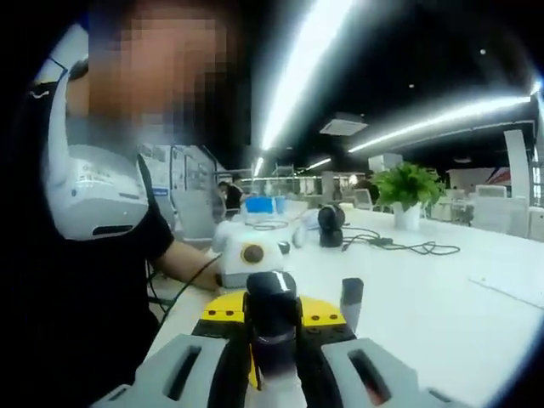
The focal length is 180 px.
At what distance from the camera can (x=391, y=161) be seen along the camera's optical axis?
13.372 ft

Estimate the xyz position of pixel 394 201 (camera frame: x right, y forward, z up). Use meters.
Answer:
(0.522, 0.701, 0.041)

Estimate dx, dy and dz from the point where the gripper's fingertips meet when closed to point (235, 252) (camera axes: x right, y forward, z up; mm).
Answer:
(-64, 75, 5)

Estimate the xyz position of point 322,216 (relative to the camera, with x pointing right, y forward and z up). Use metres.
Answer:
(0.142, 0.593, -0.021)

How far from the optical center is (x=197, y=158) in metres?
3.832

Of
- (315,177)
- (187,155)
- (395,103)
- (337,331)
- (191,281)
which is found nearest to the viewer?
(337,331)

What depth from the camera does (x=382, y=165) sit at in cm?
423.5

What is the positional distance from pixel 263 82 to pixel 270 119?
1.253m

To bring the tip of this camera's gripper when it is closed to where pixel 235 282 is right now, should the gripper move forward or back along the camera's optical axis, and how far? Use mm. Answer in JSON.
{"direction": "forward", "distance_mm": 69}

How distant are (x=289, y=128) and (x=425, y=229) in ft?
13.535

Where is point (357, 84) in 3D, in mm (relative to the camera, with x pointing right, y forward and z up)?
(1260, 2214, 2051)

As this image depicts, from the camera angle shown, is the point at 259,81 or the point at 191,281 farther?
the point at 259,81

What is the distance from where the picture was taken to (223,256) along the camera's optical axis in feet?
0.672

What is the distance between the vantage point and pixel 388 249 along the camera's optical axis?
49.0 cm

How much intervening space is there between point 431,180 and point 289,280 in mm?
813

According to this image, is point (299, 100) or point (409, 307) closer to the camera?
point (409, 307)

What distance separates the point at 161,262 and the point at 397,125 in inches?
183.85

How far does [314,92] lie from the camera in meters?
2.619

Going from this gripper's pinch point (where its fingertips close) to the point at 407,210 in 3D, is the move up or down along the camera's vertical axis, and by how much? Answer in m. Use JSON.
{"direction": "up", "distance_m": 0.053}

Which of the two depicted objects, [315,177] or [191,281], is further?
[315,177]

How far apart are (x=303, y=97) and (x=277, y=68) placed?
0.923m

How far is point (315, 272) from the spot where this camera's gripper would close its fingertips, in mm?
293

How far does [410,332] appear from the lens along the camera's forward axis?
0.151m

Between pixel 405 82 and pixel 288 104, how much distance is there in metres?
2.185

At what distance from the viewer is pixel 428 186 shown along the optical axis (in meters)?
0.562

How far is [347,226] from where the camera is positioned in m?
0.904

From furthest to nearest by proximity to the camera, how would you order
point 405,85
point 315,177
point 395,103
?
point 315,177
point 395,103
point 405,85
